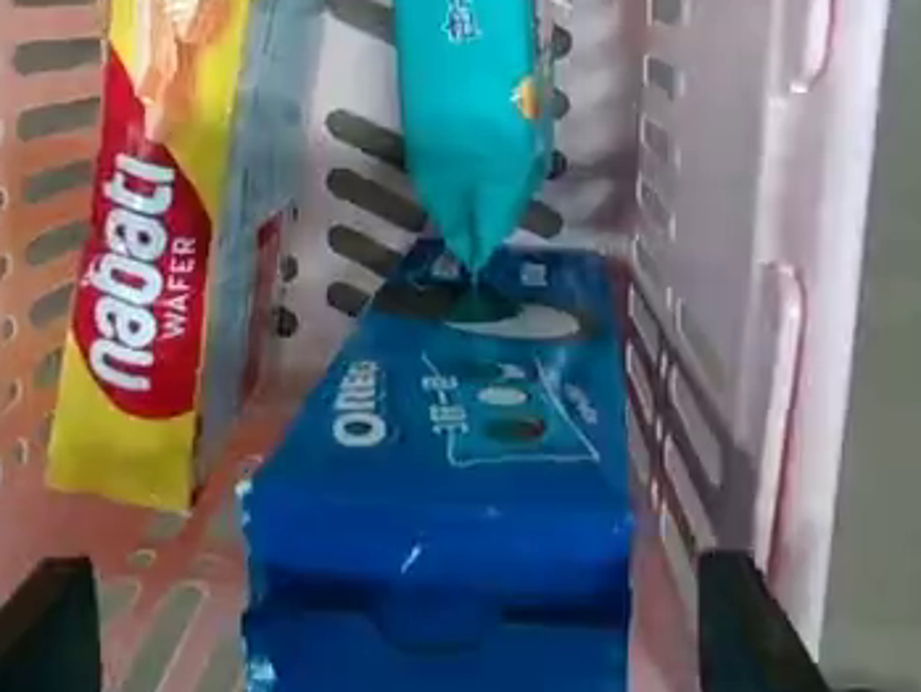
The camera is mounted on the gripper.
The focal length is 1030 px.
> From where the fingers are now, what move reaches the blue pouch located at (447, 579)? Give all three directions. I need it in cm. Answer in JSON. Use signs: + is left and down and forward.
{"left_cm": -0.6, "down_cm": 0.1, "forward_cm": -0.4}
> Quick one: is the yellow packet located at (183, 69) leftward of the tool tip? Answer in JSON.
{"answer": true}
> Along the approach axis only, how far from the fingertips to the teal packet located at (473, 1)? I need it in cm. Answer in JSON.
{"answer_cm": 11.4}
